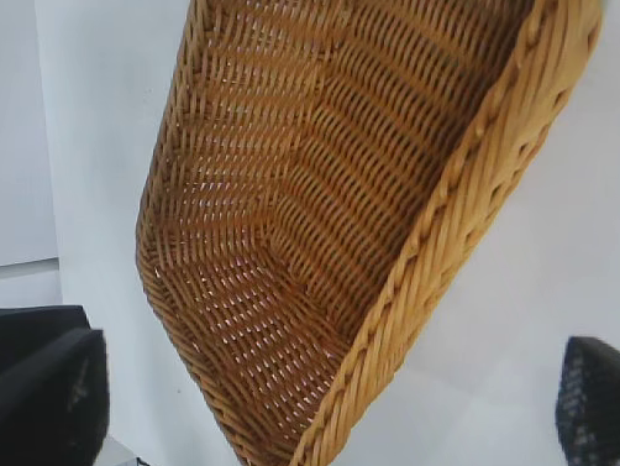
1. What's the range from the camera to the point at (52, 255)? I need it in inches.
Relative to the camera, the point at (52, 255) sits at a depth of 33.5in.
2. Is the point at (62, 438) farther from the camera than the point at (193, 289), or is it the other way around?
Comparing how far the point at (62, 438) and the point at (193, 289) are from the camera, the farther is the point at (193, 289).
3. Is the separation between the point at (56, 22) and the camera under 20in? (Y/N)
N
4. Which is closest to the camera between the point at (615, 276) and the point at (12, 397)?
Comparing how far the point at (615, 276) and the point at (12, 397) are from the camera, the nearer is the point at (12, 397).
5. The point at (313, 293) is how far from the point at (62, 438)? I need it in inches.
The estimated distance from the point at (313, 293) to the point at (62, 438) is 11.1in.
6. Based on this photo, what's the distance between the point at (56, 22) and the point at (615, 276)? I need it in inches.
In the real scene, the point at (56, 22) and the point at (615, 276) are separated by 25.5in, point to point.
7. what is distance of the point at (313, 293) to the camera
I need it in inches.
As far as I can tell, the point at (313, 293) is 15.1in from the camera.
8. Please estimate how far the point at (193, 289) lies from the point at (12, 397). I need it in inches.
The straight-line distance between the point at (193, 289) and the point at (12, 397) is 11.0in.
